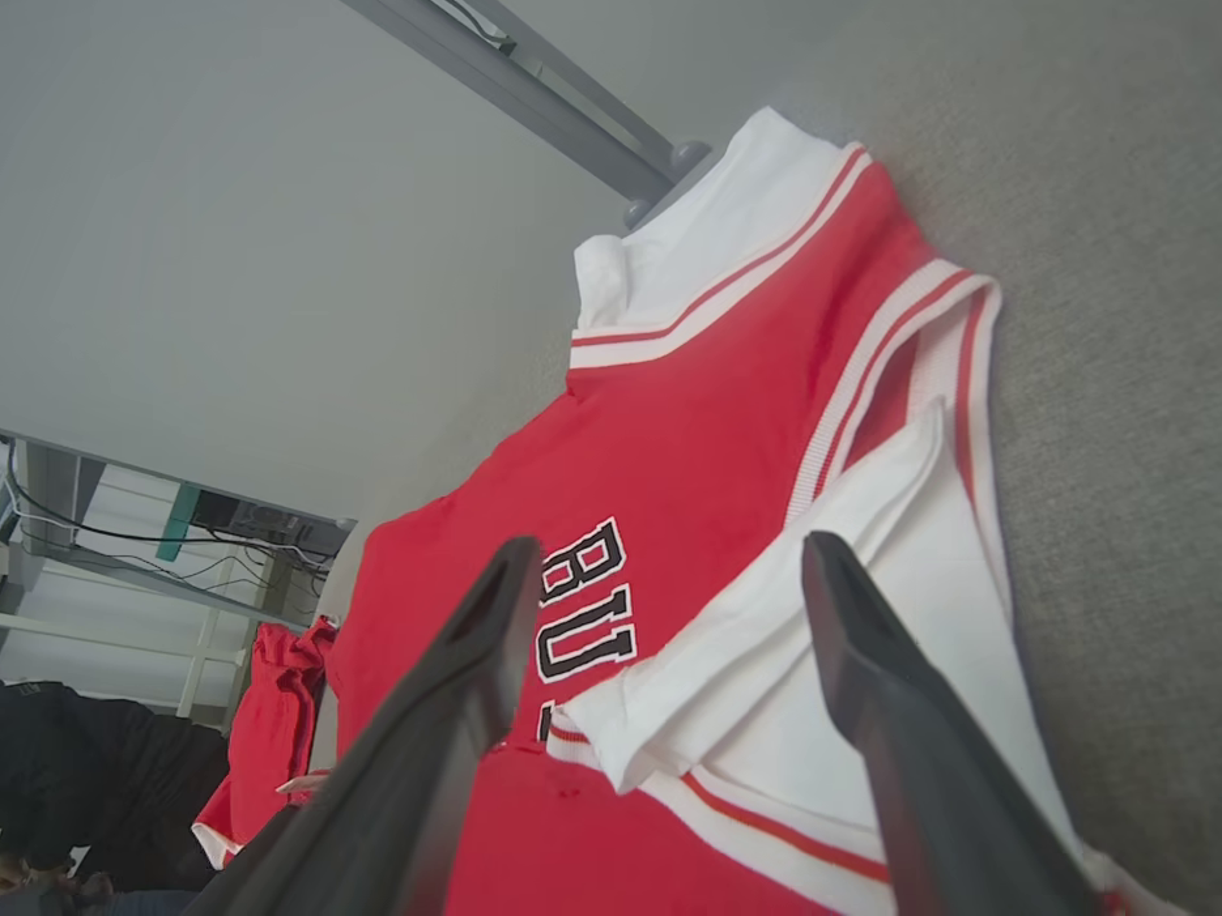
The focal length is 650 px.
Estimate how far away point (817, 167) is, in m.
0.23
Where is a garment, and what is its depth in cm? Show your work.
Position in the image: (75, 770)
Edges: (27, 860), (69, 688)
Size in the image = sqrt((69 - 27)^2 + (860 - 688)^2) = 177 px
Physical size: about 29.5 cm
Distance from the camera = focal length * physical size / size in the image = 650 * 29.5 / 177 = 108.3 cm
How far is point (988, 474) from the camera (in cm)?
14.1
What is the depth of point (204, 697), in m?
2.06
